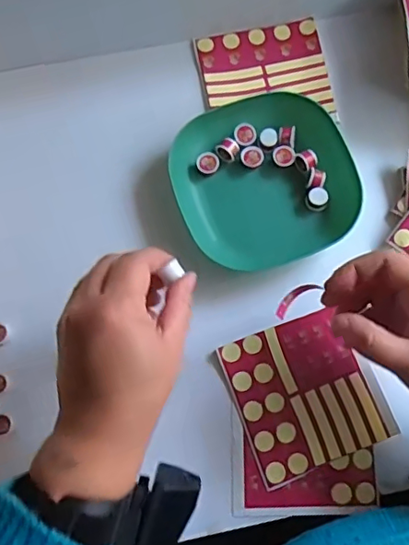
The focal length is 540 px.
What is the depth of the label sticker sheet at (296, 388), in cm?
39.4
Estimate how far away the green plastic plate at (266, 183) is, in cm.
42.6
